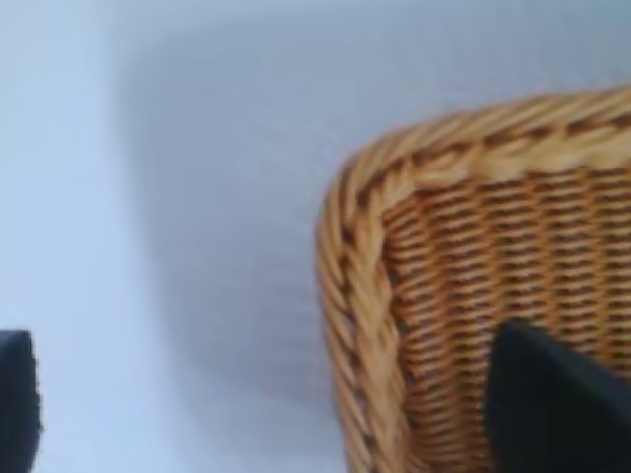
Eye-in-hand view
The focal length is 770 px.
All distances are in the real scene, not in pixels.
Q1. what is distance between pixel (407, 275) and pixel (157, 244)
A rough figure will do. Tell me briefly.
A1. Estimated: 10cm.

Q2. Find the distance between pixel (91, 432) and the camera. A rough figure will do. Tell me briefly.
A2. Close to 30cm.

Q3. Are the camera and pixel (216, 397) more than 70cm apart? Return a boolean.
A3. false

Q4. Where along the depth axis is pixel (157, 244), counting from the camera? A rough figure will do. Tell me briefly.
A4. It's roughly 29cm from the lens.

